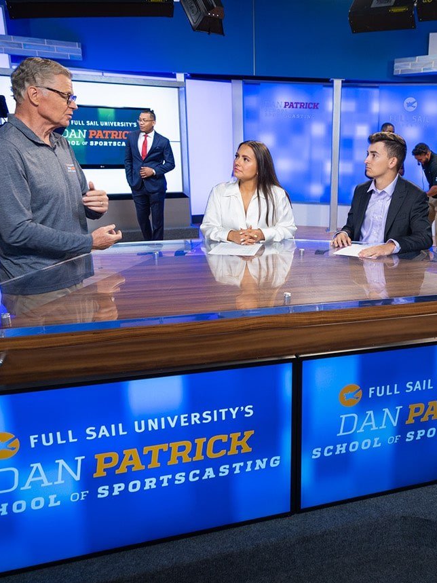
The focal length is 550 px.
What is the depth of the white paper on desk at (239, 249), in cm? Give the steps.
Opposite edges: (210, 248), (261, 250)
True span: about 21.8 cm
Span in the image = sqrt((261 - 210)^2 + (250 - 248)^2) = 51 px
Depth = focal length * true span / span in the image = 550 * 21.8 / 51 = 235.1 cm
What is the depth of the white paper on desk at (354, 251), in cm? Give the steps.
Opposite edges: (333, 254), (371, 246)
True span: about 16.4 cm
Span in the image = sqrt((371 - 333)^2 + (254 - 246)^2) = 39 px
Depth = focal length * true span / span in the image = 550 * 16.4 / 39 = 231.3 cm
